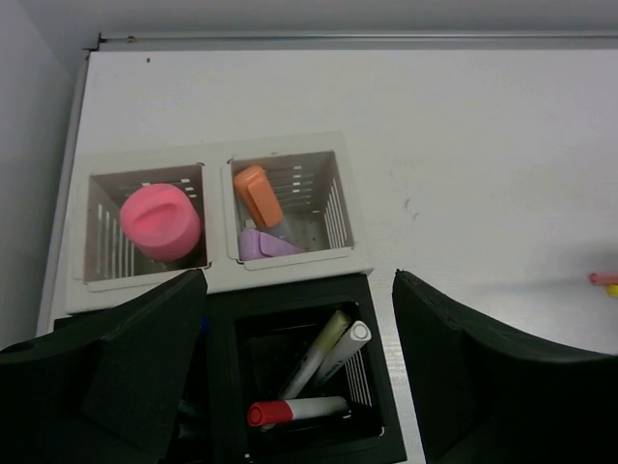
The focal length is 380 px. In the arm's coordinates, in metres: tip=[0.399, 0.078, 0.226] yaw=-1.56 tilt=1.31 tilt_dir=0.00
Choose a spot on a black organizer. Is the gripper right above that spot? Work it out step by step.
Black organizer: at (386, 425)
Spot straight below the gripper: (295, 349)
Error right in the picture ≈ 0.051 m
Error up in the picture ≈ -0.056 m
Picture right, in the arm's axes = (cos(yaw), sin(yaw)) = (cos(-1.56), sin(-1.56)) = (0.011, -1.000)
Picture up, in the arm's axes = (-sin(yaw), cos(yaw)) = (1.000, 0.011)
Move = error right * picture right + error up * picture up = 0.051 * (0.011, -1.000) + (-0.056) * (1.000, 0.011) = (-0.055, -0.052) m
New position = tip + move = (0.399, 0.078) + (-0.055, -0.052) = (0.344, 0.026) m
Length of the move = sqrt((-0.055)^2 + (-0.052)^2) = 0.076 m
Lined up (within 0.02 m)? 0.076 >= 0.02, so no
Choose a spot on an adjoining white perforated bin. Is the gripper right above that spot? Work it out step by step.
Adjoining white perforated bin: at (218, 275)
Spot straight below the gripper: (295, 349)
Error right in the picture ≈ -0.047 m
Error up in the picture ≈ 0.028 m
Picture right, in the arm's axes = (cos(yaw), sin(yaw)) = (cos(-1.56), sin(-1.56)) = (0.011, -1.000)
Picture up, in the arm's axes = (-sin(yaw), cos(yaw)) = (1.000, 0.011)
Move = error right * picture right + error up * picture up = -0.047 * (0.011, -1.000) + 0.028 * (1.000, 0.011) = (0.027, 0.047) m
New position = tip + move = (0.399, 0.078) + (0.027, 0.047) = (0.426, 0.125) m
Length of the move = sqrt(0.027^2 + 0.047^2) = 0.054 m
Lined up (within 0.02 m)? 0.054 >= 0.02, so no
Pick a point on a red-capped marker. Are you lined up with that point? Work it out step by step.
Red-capped marker: at (294, 411)
Spot straight below the gripper: (295, 349)
Error right in the picture ≈ 0.000 m
Error up in the picture ≈ -0.048 m
Picture right, in the arm's axes = (cos(yaw), sin(yaw)) = (cos(-1.56), sin(-1.56)) = (0.011, -1.000)
Picture up, in the arm's axes = (-sin(yaw), cos(yaw)) = (1.000, 0.011)
Move = error right * picture right + error up * picture up = 0.000 * (0.011, -1.000) + (-0.048) * (1.000, 0.011) = (-0.048, -0.001) m
New position = tip + move = (0.399, 0.078) + (-0.048, -0.001) = (0.351, 0.077) m
Length of the move = sqrt((-0.048)^2 + (-0.001)^2) = 0.048 m
Lined up (within 0.02 m)? 0.048 >= 0.02, so no
